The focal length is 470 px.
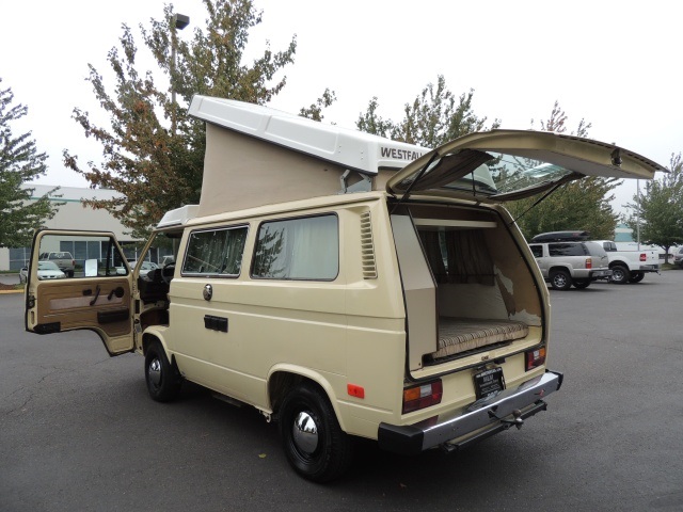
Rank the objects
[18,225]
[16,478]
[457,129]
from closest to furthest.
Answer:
[16,478] → [457,129] → [18,225]

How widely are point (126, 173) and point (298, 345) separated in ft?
29.4

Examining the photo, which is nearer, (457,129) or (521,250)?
(521,250)

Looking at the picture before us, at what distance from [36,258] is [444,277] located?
4.40 metres

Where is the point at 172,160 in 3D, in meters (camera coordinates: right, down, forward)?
(-3.76, -2.12, 10.53)

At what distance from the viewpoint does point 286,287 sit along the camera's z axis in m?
3.59

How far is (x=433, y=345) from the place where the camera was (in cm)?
318

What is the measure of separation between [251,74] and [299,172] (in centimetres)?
804

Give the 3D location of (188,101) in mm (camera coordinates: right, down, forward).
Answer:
(-3674, -3700, 11367)

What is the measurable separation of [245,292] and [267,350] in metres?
0.53

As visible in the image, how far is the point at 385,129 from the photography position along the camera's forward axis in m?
17.8

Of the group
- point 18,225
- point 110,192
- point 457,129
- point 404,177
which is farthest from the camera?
point 110,192

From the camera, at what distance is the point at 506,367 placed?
3703mm

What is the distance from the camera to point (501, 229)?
4.24 meters

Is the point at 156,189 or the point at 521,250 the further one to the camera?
the point at 156,189

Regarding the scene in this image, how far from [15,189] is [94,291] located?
63.9 feet

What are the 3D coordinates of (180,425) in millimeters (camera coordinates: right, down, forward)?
(-1612, 1697, 4754)

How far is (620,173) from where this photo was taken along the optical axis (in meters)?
3.09

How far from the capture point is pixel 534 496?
10.7 ft

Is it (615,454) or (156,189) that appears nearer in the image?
(615,454)

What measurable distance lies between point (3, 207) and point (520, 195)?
2227 cm

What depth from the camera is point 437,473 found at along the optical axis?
3.67m

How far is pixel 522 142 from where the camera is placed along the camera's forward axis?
8.73 feet
